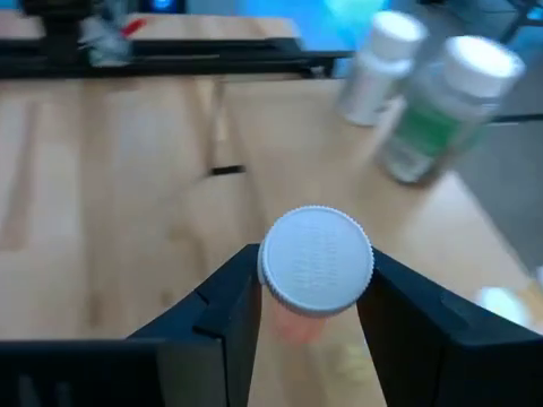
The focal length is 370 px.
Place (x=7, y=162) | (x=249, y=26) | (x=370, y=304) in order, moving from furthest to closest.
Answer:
(x=249, y=26), (x=7, y=162), (x=370, y=304)

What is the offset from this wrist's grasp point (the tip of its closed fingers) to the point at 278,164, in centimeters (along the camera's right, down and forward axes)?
(-0.7, -5.1, 20.1)

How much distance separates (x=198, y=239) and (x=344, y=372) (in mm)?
246

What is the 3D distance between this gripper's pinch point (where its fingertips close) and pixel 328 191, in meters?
0.197

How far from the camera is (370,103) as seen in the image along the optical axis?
0.330 meters

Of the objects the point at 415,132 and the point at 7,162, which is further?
the point at 7,162

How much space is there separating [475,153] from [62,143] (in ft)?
6.466

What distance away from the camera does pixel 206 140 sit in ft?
1.685

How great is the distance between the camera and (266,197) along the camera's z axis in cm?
28.7

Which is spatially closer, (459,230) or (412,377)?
(412,377)

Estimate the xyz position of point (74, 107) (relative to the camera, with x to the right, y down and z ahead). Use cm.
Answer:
(-27.3, -13.2, 50.9)

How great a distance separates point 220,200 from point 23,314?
0.750 feet

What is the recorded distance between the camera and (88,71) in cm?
54.2

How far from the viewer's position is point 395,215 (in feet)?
0.980

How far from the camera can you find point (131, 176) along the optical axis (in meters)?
0.455

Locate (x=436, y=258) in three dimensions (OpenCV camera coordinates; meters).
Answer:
(0.128, 0.043, 0.280)

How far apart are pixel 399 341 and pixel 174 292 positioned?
13.06 inches

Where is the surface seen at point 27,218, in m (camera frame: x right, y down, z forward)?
(-0.264, 0.017, 0.400)

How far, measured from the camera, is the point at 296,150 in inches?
12.69

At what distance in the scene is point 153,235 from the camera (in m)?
0.413

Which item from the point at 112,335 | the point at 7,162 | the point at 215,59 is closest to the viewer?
the point at 112,335

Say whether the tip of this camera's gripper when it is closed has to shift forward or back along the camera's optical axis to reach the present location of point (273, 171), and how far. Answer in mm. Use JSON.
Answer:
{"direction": "forward", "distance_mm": 195}

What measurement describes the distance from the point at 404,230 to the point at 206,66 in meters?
0.444

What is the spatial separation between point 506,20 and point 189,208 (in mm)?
3630

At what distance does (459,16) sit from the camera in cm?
289.7

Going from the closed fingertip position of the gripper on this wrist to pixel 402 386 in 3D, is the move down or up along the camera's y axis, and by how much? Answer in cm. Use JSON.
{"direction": "down", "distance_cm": 2.2}

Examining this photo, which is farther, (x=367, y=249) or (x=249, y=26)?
(x=249, y=26)
